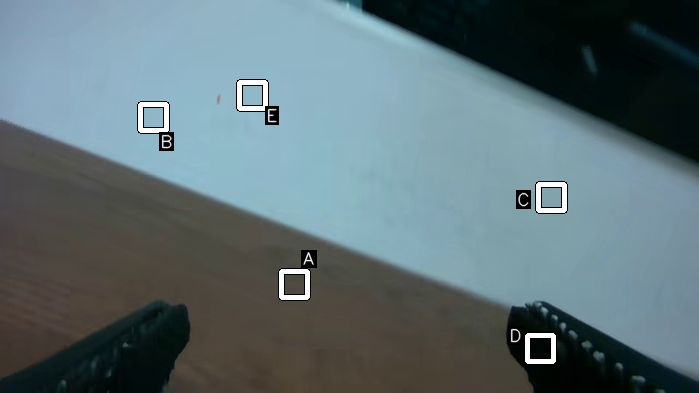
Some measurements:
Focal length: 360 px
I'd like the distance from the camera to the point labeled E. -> Roughly 56.9 cm.
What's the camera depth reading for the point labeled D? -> 8.2 cm from the camera.
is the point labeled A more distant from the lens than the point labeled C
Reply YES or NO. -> NO
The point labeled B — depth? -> It's about 57.8 cm away.
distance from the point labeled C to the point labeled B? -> Around 69.5 cm, point to point.
